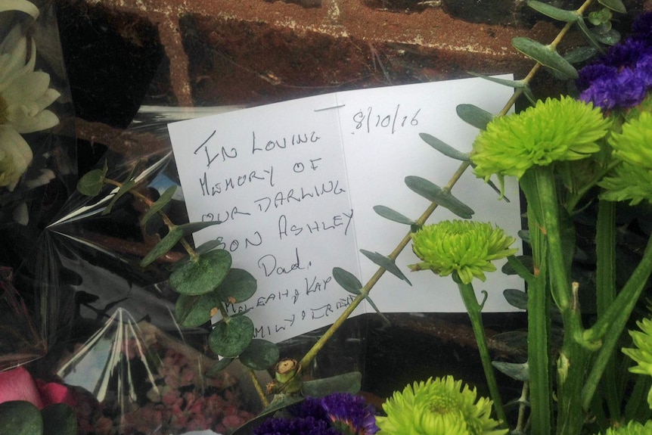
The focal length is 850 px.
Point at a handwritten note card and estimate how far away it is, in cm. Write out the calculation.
Pixel: (334, 194)
Edges: (189, 215), (516, 184)
Apparent size = √((516 − 189)² + (215 − 184)²) = 328 px
True size ≈ 19.2 cm
Distance from the camera = focal length × true size ÷ apparent size = 850 × 19.2 ÷ 328 = 49.8 cm
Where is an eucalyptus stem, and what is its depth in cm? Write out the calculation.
Pixel: (376, 277)
Edges: (299, 369), (468, 163)
Apparent size = √((468 − 299)² + (369 − 163)²) = 266 px
True size ≈ 14.9 cm
Distance from the camera = focal length × true size ÷ apparent size = 850 × 14.9 ÷ 266 = 47.6 cm
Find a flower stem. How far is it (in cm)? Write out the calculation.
Pixel: (482, 345)
Edges: (456, 272), (504, 425)
Apparent size = √((504 − 456)² + (425 − 272)²) = 160 px
True size ≈ 7.3 cm
Distance from the camera = focal length × true size ÷ apparent size = 850 × 7.3 ÷ 160 = 38.8 cm
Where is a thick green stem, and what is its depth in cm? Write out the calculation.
Pixel: (607, 290)
Edges: (604, 200), (612, 417)
Apparent size = √((612 − 604)² + (417 − 200)²) = 217 px
True size ≈ 10.0 cm
Distance from the camera = focal length × true size ÷ apparent size = 850 × 10.0 ÷ 217 = 39.2 cm
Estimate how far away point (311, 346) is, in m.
0.521
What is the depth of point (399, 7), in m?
0.473
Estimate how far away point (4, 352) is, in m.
0.458
